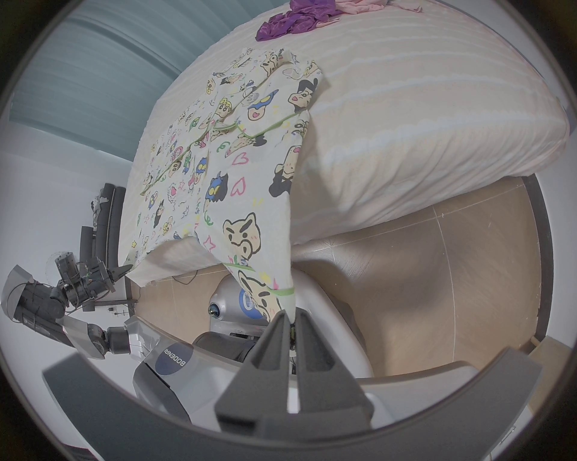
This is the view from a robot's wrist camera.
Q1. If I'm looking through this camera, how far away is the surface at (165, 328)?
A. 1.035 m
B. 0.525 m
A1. A. 1.035 m

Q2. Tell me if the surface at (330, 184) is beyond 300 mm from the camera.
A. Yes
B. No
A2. B. No

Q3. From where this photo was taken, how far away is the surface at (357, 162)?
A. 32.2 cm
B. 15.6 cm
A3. B. 15.6 cm

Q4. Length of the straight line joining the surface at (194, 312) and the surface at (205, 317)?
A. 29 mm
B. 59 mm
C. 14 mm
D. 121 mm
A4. D. 121 mm

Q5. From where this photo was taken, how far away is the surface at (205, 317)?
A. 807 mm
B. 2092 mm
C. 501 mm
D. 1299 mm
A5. A. 807 mm

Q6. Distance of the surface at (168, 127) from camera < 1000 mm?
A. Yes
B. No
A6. A. Yes

